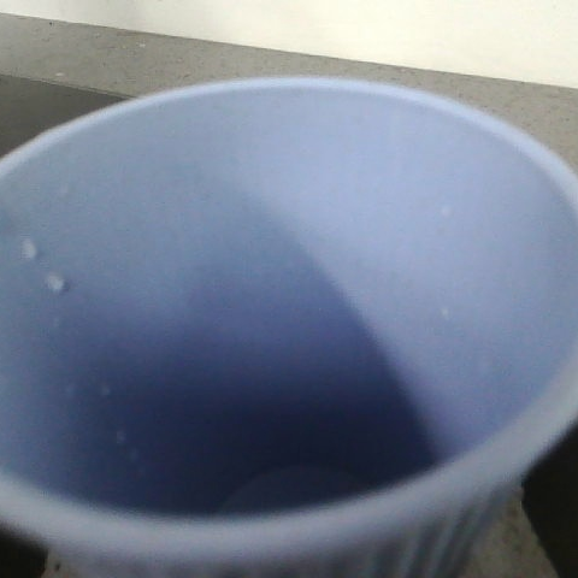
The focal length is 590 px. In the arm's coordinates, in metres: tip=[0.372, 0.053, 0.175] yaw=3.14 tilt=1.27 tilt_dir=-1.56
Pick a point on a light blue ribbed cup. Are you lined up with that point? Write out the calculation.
Light blue ribbed cup: at (264, 326)
Going straight down, the gripper lands at: (317, 522)
Offset right in the picture ≈ -0.009 m
Offset up in the picture ≈ 0.022 m
Picture right, in the arm's axes = (cos(yaw), sin(yaw)) = (cos(3.14), sin(3.14)) = (-1.000, 0.002)
Picture up, in the arm's axes = (-sin(yaw), cos(yaw)) = (-0.002, -1.000)
Move = offset right · picture right + offset up · picture up = -0.009 · (-1.000, 0.002) + 0.022 · (-0.002, -1.000) = (0.009, -0.022) m
Goal = tip + move = (0.372, 0.053) + (0.009, -0.022) = (0.381, 0.031) m
Distance to move = √(0.009² + (-0.022)²) = 0.024 m
Lined up (within 0.02 m)? 0.024 ≥ 0.02, so no
